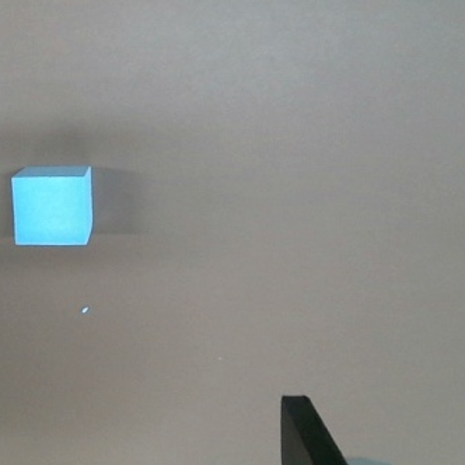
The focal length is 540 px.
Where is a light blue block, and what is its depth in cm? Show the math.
Pixel: (52, 193)
Edge pixels: (13, 205), (91, 205)
Size in pixels = 91 − 13 = 78 px
Actual size ≈ 6.5 cm
Distance from the camera = focal length × actual size / size in pixels = 540 × 6.5 / 78 = 45.0 cm
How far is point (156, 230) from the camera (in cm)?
52.0
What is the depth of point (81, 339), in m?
0.544
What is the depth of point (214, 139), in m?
0.502
